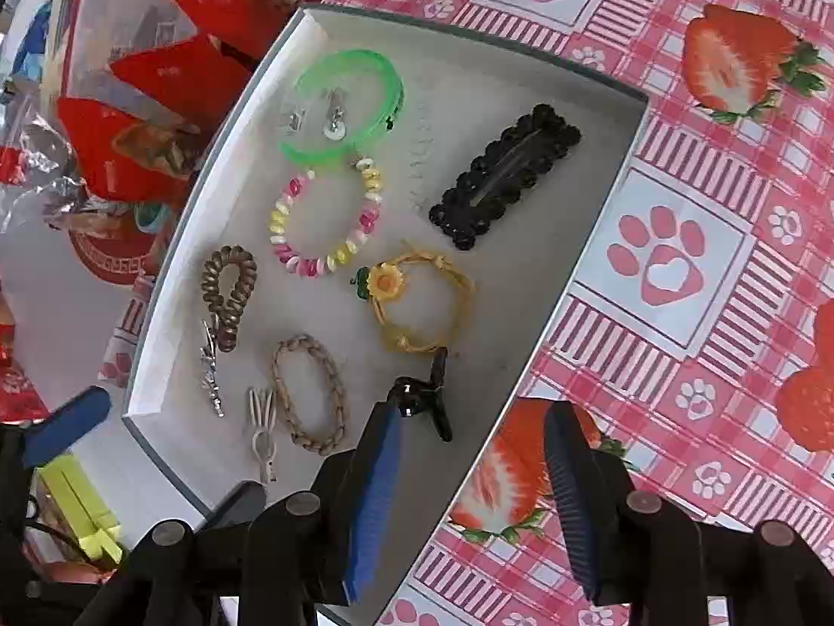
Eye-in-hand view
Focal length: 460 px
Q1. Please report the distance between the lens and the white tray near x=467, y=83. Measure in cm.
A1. 22.5 cm.

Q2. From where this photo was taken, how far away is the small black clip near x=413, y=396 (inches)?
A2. 8.3 in.

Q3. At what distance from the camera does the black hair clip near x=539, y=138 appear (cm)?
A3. 20.8 cm.

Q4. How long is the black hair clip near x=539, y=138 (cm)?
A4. 8.0 cm.

